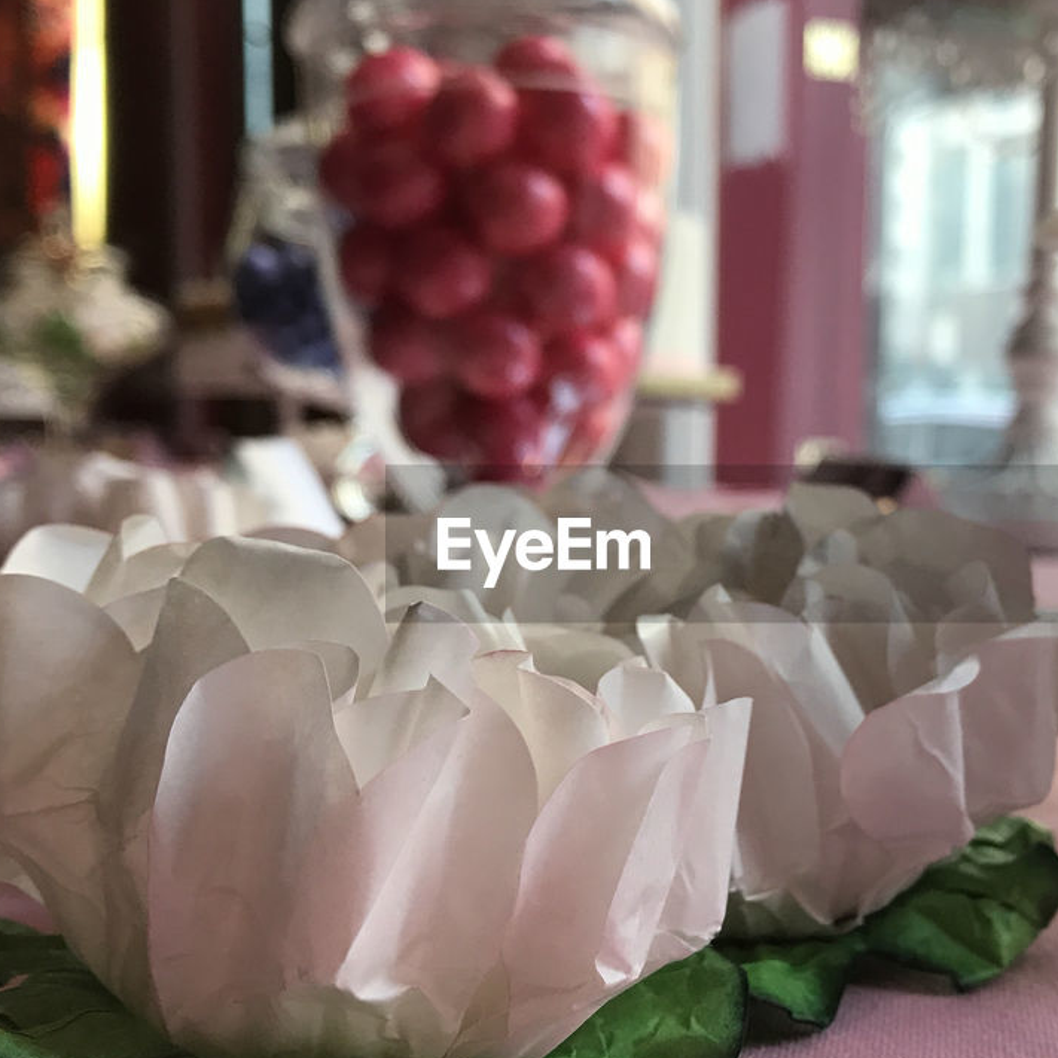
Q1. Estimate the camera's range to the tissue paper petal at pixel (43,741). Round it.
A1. 0.20 metres.

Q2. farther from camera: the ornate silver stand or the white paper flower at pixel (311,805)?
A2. The ornate silver stand.

